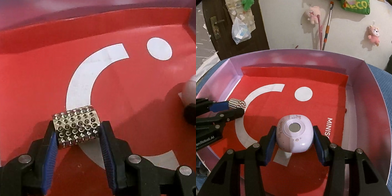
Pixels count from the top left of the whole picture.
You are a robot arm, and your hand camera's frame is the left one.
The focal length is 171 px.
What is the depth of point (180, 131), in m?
0.130
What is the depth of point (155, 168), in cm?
6.4
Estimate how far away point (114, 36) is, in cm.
18.3
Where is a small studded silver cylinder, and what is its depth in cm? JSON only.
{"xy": [76, 127], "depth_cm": 10.9}
